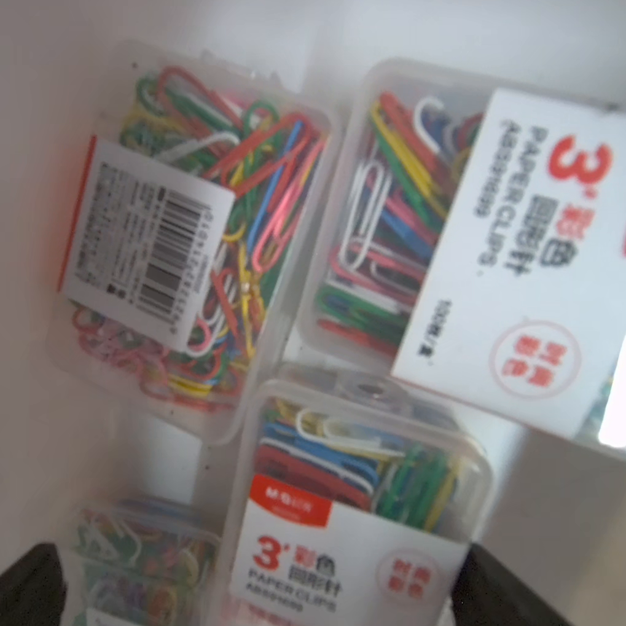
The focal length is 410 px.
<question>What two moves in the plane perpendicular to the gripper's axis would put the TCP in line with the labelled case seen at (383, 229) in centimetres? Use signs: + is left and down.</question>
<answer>(-2.5, -6.9)</answer>
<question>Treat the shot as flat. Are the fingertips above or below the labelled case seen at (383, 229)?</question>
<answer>below</answer>
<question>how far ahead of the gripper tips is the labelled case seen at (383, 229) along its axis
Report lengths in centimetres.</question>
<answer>1.6</answer>
